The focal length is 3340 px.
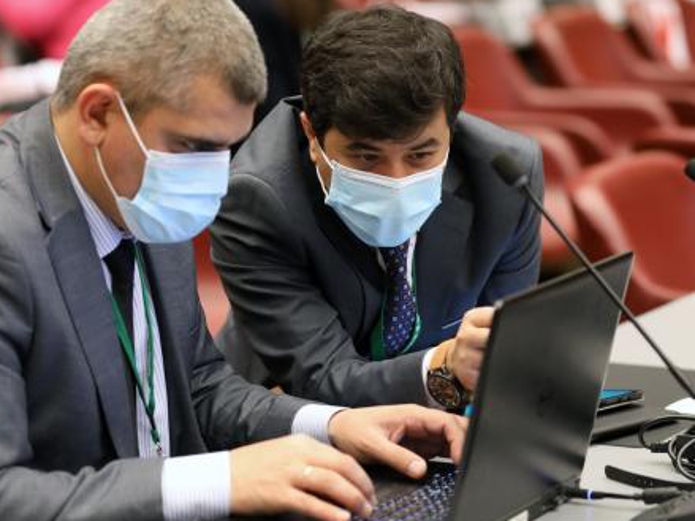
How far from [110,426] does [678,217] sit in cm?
369

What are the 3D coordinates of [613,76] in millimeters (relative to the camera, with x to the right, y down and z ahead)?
(1160, -801, 14582)

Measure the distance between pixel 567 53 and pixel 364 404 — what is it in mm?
9124

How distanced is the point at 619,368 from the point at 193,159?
1.41 metres

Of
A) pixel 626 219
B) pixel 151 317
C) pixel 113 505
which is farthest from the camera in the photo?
pixel 626 219

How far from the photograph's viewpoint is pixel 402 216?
504 centimetres

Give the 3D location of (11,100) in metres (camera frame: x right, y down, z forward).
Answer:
(-1.06, -0.51, 10.57)

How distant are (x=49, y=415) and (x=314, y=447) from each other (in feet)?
1.44

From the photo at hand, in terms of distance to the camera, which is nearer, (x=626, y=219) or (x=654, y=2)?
(x=626, y=219)

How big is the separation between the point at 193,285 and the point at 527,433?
3.84 feet

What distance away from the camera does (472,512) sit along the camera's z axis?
139 inches

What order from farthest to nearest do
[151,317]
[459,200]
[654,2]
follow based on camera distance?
1. [654,2]
2. [459,200]
3. [151,317]

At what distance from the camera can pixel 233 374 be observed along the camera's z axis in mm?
4912

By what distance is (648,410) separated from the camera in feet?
15.9

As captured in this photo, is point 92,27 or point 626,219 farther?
point 626,219

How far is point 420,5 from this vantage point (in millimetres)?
15437

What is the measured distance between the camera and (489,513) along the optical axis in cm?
363

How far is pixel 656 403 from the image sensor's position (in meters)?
4.95

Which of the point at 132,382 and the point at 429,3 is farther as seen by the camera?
the point at 429,3

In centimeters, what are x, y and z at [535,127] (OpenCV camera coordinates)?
(59, -42, 1053)

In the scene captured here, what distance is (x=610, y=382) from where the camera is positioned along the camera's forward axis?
518 centimetres

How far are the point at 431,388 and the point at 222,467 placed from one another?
104cm

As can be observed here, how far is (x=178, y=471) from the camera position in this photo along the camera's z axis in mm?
3808
